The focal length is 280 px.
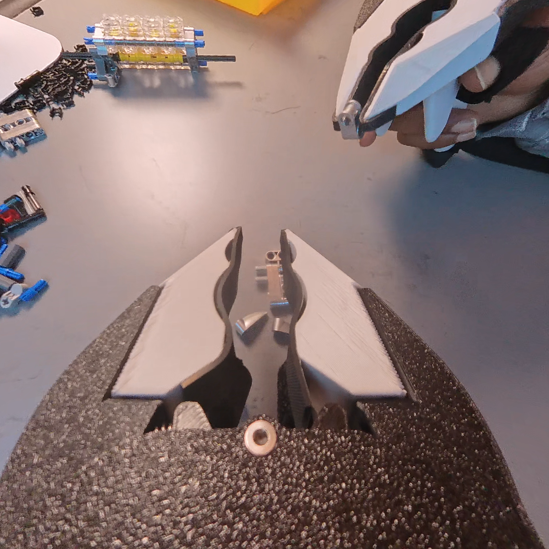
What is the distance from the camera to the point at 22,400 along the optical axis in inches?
5.98

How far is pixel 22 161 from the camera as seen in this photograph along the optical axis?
0.667ft

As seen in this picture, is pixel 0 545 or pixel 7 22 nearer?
pixel 0 545

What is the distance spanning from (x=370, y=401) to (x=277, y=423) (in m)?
0.113

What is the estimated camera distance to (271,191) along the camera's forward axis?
0.725 feet

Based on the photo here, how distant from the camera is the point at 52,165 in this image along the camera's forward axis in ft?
0.674

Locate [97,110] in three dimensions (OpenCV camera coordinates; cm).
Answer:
(-15.6, -14.5, 23.0)

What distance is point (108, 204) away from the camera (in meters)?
0.200

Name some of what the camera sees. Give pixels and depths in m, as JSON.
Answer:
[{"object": "grey pinned assembly", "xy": [272, 277], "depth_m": 0.190}, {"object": "small grey connector", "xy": [348, 117], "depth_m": 0.117}, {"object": "grey table", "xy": [157, 190], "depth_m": 0.209}]

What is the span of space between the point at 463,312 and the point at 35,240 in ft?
0.997

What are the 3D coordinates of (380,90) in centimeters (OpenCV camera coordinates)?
(4.4, -7.7, 11.3)

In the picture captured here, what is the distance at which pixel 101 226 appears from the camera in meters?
0.193

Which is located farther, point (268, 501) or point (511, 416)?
point (511, 416)

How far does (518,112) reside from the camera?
0.668 feet

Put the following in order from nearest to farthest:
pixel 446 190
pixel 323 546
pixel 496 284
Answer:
pixel 323 546, pixel 496 284, pixel 446 190

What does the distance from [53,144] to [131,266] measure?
0.432ft

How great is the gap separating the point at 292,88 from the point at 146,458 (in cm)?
31.1

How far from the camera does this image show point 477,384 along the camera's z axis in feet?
0.607
